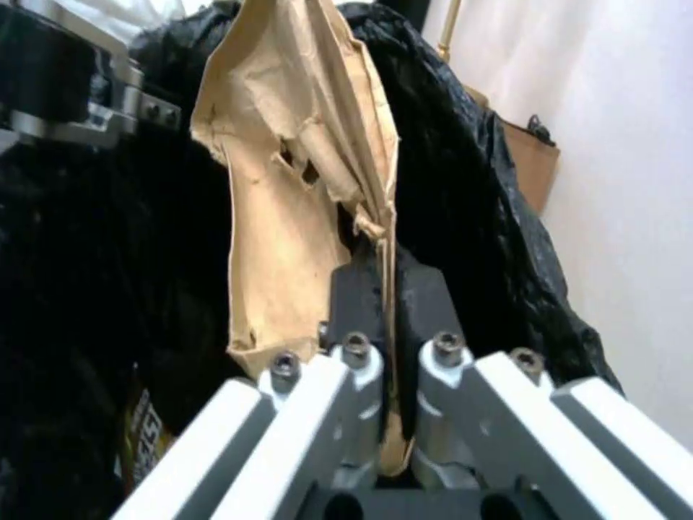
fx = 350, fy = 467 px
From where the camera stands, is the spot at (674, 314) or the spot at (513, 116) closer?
The spot at (674, 314) is in front.
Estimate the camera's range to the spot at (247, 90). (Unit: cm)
That's 15.8 cm.
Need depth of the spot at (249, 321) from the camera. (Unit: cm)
It's about 13.5 cm away.
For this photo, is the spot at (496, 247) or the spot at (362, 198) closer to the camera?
The spot at (362, 198) is nearer.
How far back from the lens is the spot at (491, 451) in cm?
That's 7.3 cm.
